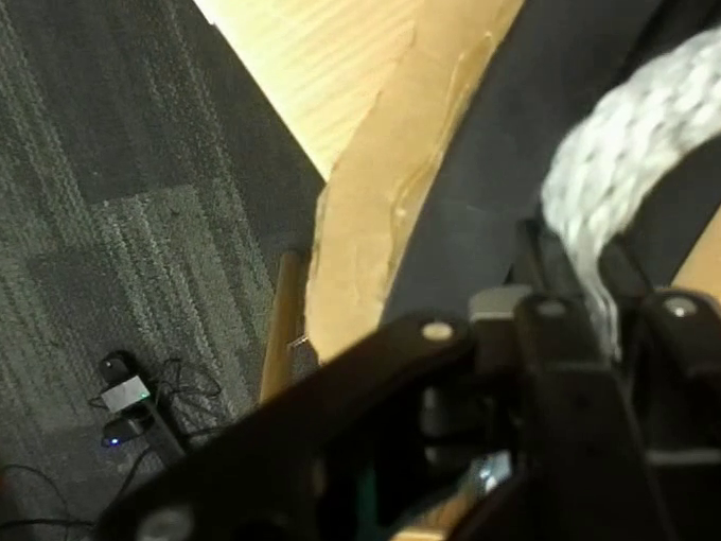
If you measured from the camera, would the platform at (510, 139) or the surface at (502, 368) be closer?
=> the surface at (502, 368)
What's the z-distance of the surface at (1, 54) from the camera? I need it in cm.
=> 137.5 centimeters
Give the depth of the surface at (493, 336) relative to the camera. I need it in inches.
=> 5.0 inches
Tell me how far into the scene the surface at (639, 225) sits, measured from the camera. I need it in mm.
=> 186 millimeters
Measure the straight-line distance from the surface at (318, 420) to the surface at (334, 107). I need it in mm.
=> 186 millimeters
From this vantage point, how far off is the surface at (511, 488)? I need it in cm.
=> 9.0 centimeters
